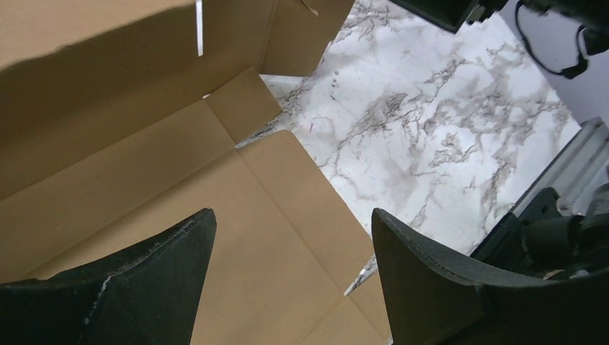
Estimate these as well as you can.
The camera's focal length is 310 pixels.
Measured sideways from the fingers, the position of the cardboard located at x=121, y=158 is 154 millimetres left.
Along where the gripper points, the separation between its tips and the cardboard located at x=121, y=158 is 105 millimetres.
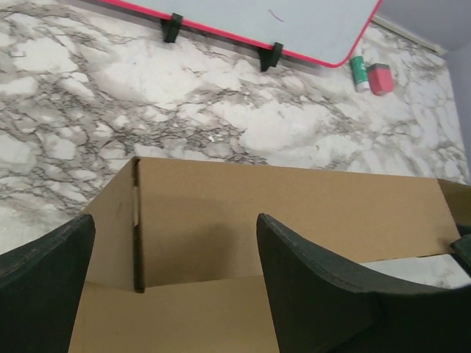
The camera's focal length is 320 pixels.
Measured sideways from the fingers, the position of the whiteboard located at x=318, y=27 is 187 millimetres right.
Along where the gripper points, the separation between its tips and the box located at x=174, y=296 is 38 millimetres.
